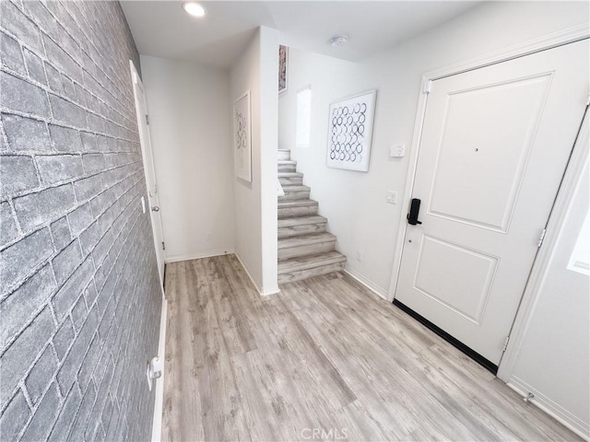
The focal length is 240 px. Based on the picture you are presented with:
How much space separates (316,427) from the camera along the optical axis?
4.30 ft

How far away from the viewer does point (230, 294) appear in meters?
2.51

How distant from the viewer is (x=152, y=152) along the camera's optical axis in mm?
2770

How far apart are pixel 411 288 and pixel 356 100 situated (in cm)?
198

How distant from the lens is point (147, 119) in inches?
105

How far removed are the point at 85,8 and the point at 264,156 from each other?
4.47 feet

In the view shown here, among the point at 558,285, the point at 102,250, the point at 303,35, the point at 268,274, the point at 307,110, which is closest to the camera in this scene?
the point at 102,250

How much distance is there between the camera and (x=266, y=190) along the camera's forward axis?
2223mm

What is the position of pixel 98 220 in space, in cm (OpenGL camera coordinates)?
(-64, 0, -78)

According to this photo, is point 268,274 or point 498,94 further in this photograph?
point 268,274

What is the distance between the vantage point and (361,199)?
8.71 ft

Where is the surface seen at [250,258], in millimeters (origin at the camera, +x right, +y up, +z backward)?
(-524, -438, -2812)

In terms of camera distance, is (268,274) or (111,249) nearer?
(111,249)

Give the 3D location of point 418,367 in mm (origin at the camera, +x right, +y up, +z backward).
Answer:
(864, -1032, -1684)

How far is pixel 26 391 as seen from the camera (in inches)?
14.4

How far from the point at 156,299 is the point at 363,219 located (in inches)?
82.9

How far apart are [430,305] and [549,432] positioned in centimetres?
88

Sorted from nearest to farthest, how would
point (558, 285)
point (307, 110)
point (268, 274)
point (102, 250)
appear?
1. point (102, 250)
2. point (558, 285)
3. point (268, 274)
4. point (307, 110)

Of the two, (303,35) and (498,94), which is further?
(303,35)

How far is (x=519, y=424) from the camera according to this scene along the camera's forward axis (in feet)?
4.42

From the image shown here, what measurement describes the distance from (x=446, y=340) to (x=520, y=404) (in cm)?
52

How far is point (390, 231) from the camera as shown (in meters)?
2.34

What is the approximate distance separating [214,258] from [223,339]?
1594 millimetres
